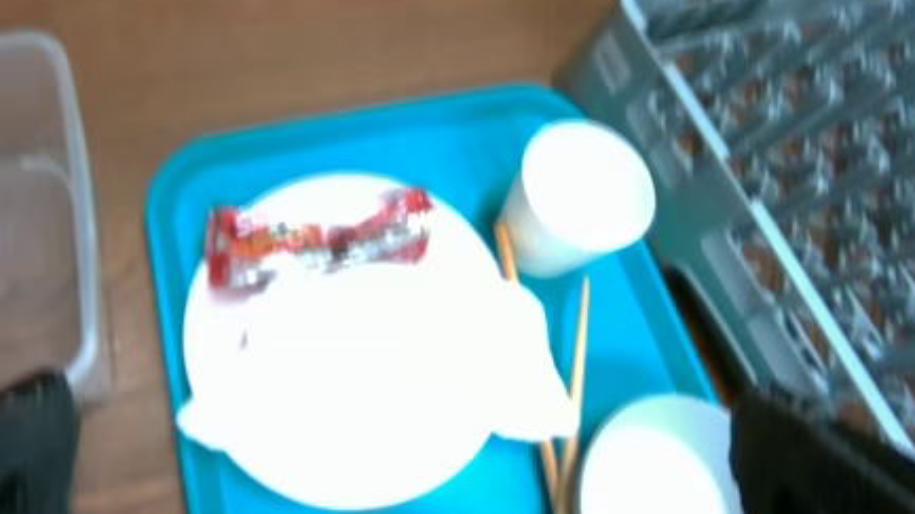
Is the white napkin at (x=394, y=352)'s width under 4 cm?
no
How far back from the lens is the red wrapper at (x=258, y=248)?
Its depth is about 36.9 cm.
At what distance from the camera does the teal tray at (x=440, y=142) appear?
Maybe 47.6 cm.
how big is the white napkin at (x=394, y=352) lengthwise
It's about 17.7 cm long.
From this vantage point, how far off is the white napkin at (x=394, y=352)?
Estimated at 37.9 cm.
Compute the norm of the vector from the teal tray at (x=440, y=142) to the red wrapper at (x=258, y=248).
Around 16.0 cm.
